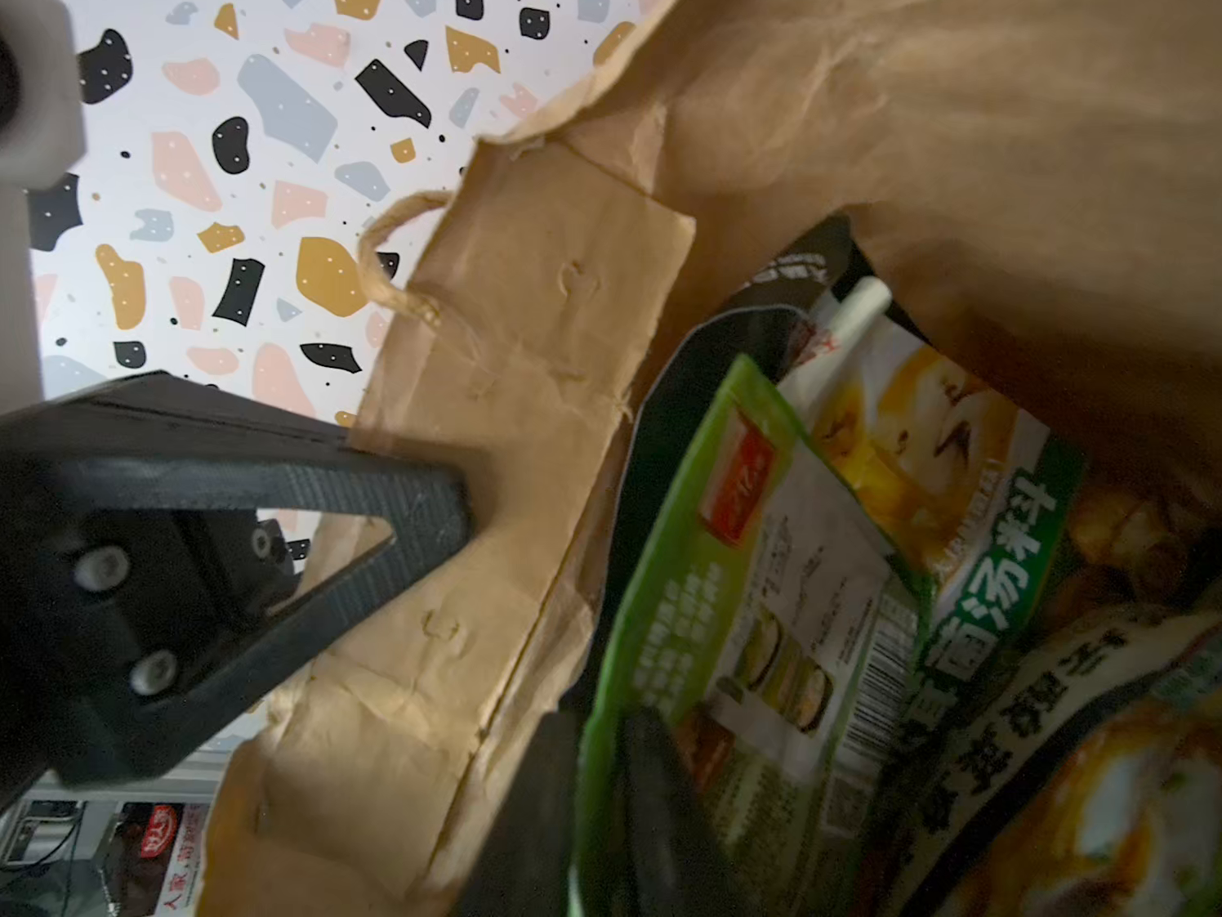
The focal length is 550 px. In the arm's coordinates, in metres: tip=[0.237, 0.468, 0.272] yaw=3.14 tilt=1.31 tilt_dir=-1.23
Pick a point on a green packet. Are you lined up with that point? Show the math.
Green packet: at (745, 615)
Going straight down, the gripper lands at: (742, 765)
Offset right in the image ~ 0.017 m
Offset up in the image ~ 0.021 m
Image right, in the arm's axes = (cos(yaw), sin(yaw)) = (cos(3.14), sin(3.14)) = (-1.000, 0.002)
Image up, in the arm's axes = (-sin(yaw), cos(yaw)) = (-0.002, -1.000)
Move = offset right * image right + offset up * image up = 0.017 * (-1.000, 0.002) + 0.021 * (-0.002, -1.000) = (-0.017, -0.021) m
Goal = tip + move = (0.237, 0.468) + (-0.017, -0.021) = (0.220, 0.447) m
Distance to move = sqrt((-0.017)**2 + (-0.021)**2) = 0.027 m
Lined up (within 0.02 m)? 0.027 >= 0.02, so no
